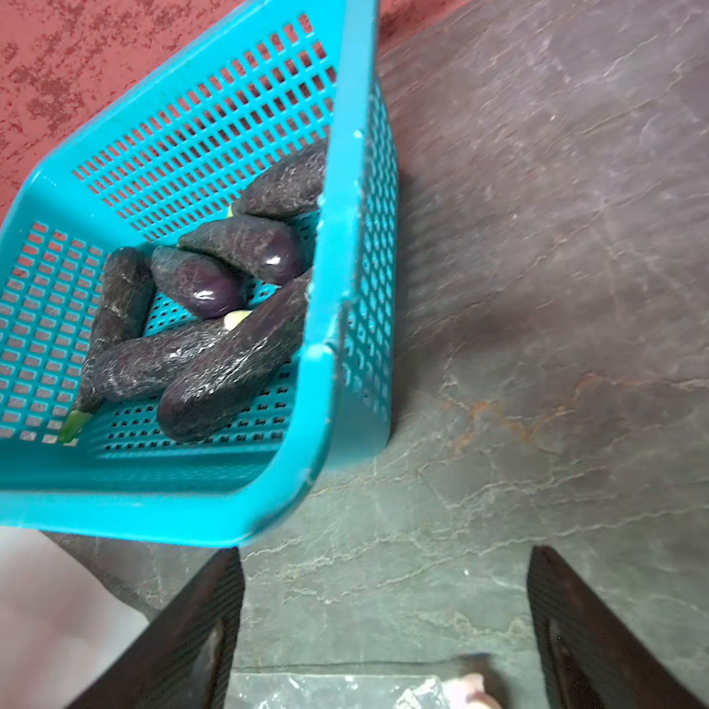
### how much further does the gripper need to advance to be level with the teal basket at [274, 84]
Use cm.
23.4 centimetres

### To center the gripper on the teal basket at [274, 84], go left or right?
Left

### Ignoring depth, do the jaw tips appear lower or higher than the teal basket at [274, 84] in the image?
Lower

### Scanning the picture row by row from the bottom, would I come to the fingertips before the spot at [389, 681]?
No

